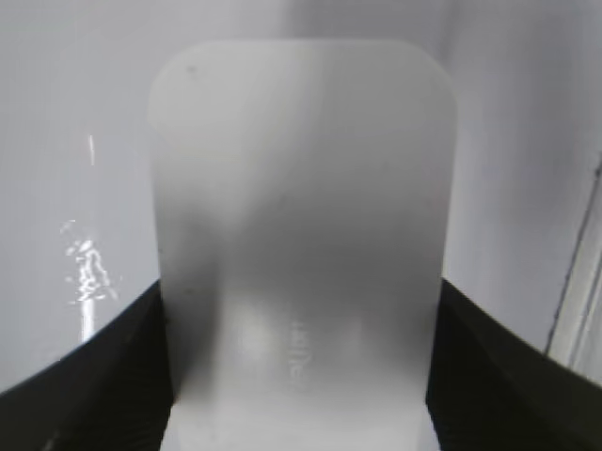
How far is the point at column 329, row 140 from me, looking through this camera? ~9.2 cm
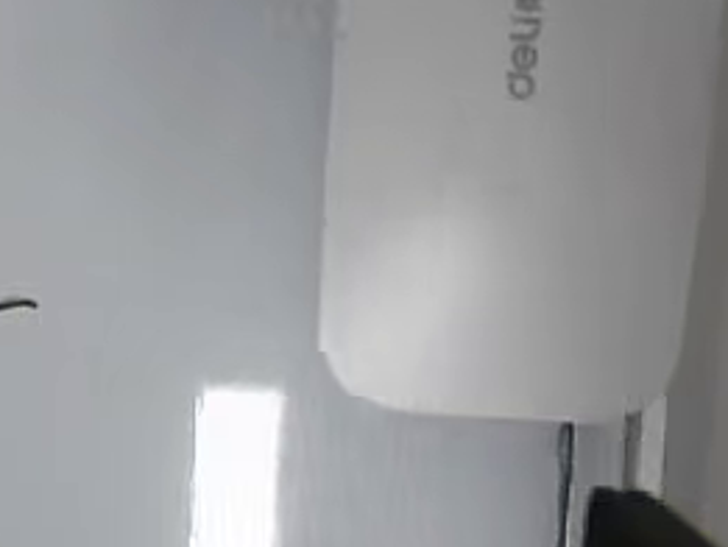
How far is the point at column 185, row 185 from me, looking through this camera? ~25.8 cm
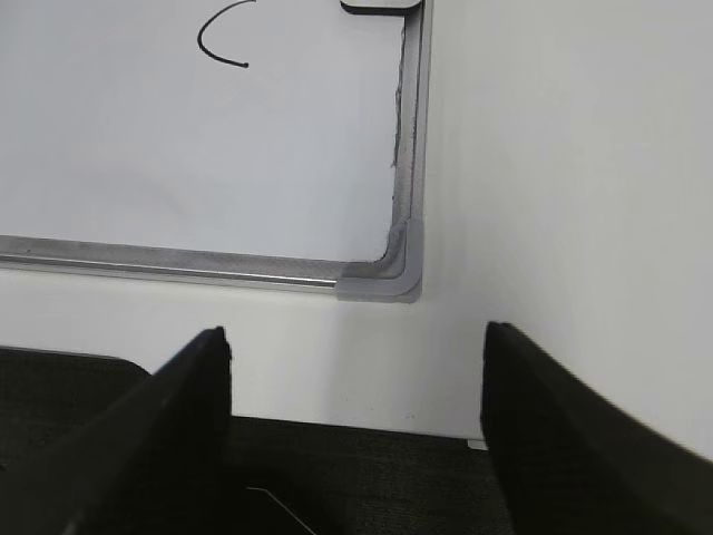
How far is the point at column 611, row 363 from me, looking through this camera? ~29.7 cm
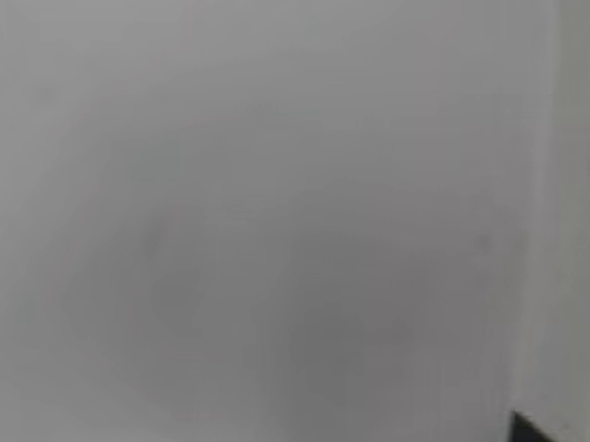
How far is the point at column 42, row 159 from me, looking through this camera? ~9.3 cm
